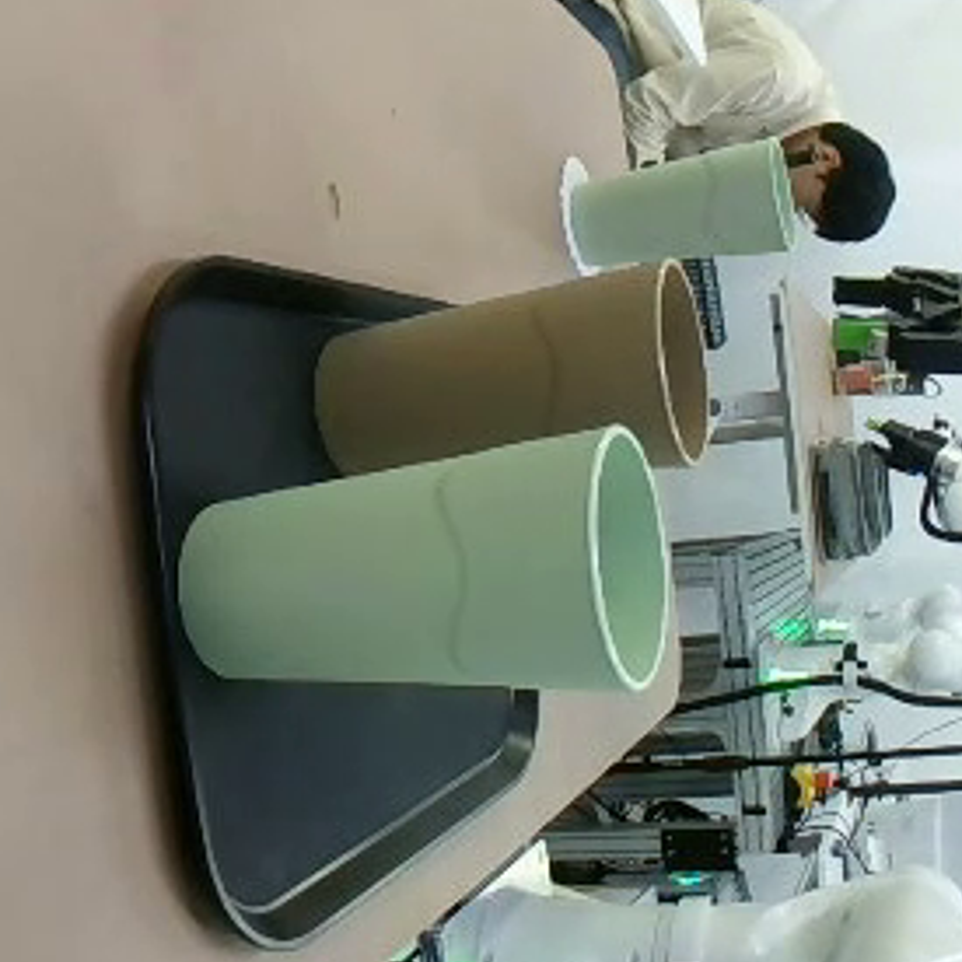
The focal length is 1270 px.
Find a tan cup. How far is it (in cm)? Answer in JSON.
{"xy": [592, 351], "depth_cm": 48.4}
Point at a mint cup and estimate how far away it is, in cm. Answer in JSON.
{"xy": [505, 568], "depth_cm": 38.4}
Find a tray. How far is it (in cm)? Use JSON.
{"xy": [313, 785], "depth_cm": 50.8}
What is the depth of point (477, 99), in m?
0.760
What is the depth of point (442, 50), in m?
0.711
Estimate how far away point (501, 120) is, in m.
0.802
